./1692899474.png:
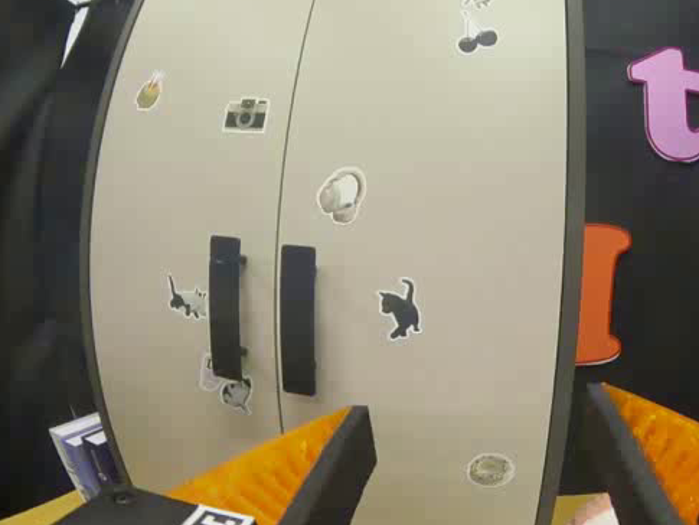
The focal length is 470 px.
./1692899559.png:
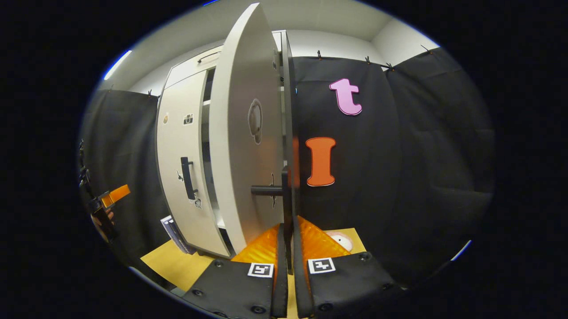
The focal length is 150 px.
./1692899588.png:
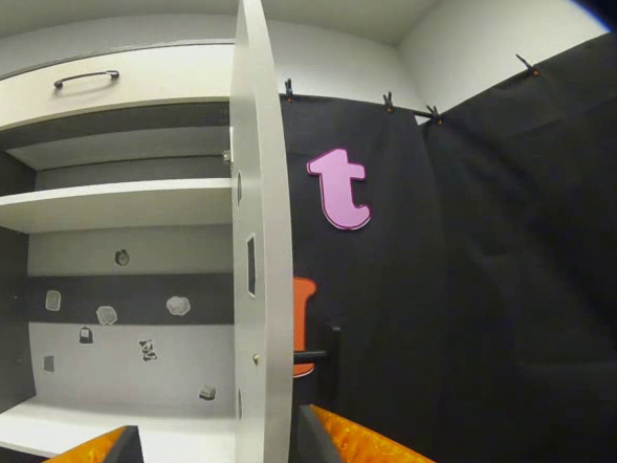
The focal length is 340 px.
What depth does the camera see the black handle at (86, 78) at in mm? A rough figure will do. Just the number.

442

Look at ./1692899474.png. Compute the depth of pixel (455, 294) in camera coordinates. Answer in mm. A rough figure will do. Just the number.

386

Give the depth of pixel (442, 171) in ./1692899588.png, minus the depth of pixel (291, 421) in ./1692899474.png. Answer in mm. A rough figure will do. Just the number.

714

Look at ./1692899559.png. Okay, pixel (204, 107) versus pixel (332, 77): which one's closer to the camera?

pixel (204, 107)

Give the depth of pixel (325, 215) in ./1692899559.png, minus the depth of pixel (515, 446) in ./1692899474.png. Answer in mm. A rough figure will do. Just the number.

453

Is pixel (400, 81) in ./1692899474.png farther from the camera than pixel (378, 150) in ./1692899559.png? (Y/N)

N

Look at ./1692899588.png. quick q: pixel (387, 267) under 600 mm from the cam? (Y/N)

N

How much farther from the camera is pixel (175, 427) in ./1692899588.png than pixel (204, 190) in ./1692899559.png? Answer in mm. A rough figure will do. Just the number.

99

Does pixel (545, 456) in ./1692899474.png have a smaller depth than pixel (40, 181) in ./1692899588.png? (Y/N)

Y

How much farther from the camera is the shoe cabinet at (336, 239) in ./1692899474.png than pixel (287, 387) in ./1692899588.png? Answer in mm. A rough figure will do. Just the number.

256

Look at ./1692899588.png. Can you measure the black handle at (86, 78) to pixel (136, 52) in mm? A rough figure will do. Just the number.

107

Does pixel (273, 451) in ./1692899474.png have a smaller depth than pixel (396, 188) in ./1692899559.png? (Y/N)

Y

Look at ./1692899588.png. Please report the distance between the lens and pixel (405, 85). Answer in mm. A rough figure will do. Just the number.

1823

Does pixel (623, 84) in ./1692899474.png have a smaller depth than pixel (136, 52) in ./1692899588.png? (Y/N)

N

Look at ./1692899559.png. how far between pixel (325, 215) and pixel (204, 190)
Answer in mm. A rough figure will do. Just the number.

739

